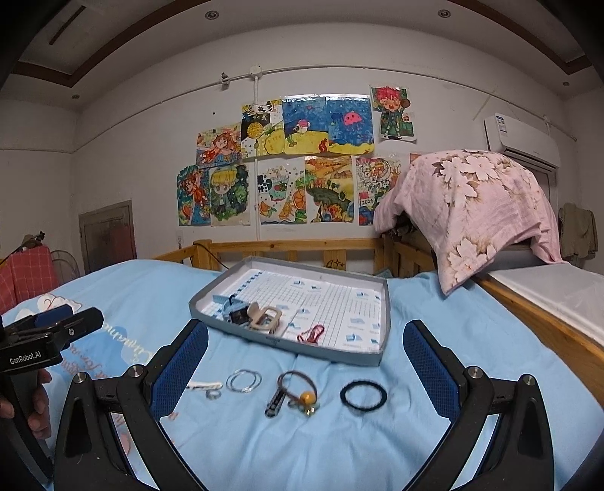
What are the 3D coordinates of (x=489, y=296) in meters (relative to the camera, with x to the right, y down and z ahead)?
(0.364, 0.081, 0.343)

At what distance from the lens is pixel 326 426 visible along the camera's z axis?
195mm

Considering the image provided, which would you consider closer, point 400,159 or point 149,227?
point 400,159

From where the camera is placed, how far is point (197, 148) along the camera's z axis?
48.26 inches

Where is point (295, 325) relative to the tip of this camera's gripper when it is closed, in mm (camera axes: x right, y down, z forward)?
(-15, 88, 266)

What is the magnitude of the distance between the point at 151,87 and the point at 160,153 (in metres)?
0.642

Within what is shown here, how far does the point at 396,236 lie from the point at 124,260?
6.290 feet

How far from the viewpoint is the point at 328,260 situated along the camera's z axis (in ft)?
4.033

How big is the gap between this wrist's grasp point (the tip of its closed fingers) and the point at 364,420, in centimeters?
16.7

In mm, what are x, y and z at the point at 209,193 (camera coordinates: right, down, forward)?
(-563, -365, 1272)

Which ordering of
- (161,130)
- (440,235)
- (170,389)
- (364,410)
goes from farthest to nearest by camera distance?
1. (161,130)
2. (440,235)
3. (364,410)
4. (170,389)

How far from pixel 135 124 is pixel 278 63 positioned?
1158mm

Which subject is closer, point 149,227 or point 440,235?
point 440,235

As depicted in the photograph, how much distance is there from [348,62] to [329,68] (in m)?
0.130

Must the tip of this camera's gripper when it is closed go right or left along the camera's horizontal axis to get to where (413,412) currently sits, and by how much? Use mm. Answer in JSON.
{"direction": "right", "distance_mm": 109}

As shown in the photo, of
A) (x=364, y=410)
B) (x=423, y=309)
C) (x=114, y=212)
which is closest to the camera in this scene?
(x=364, y=410)

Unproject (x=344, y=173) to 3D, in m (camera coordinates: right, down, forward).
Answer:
(0.220, -0.437, 1.181)

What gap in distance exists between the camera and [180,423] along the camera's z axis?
0.185m

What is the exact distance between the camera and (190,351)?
8.2 centimetres

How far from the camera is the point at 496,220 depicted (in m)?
0.394

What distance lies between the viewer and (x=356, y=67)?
1.039 metres

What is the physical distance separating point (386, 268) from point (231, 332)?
99.3 cm

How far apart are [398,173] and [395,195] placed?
43.2cm

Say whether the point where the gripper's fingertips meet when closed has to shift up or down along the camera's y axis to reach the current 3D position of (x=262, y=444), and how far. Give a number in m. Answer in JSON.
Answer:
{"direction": "down", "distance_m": 0.155}

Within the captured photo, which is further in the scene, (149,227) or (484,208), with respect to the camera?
(149,227)

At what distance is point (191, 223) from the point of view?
1.319 m

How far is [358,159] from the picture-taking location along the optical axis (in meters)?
1.159
